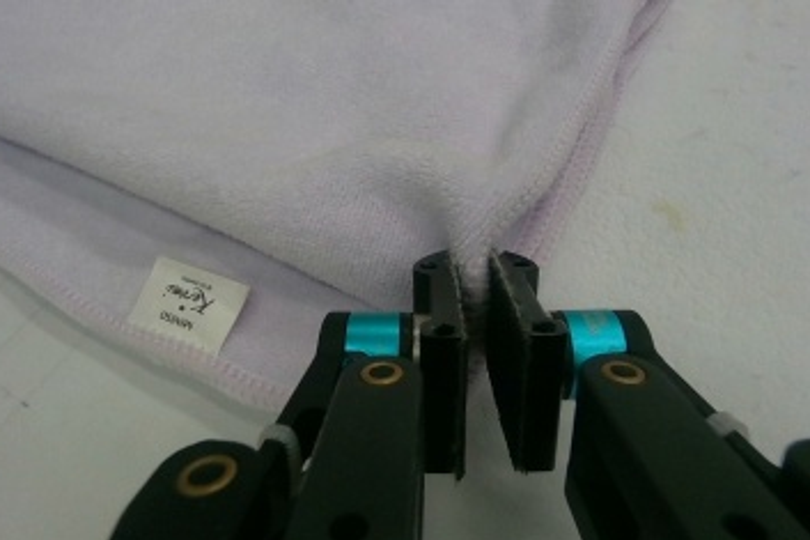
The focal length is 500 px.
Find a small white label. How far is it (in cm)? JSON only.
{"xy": [187, 302], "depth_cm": 13.2}
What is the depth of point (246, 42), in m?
0.19
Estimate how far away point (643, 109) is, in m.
0.15
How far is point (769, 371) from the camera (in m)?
0.11
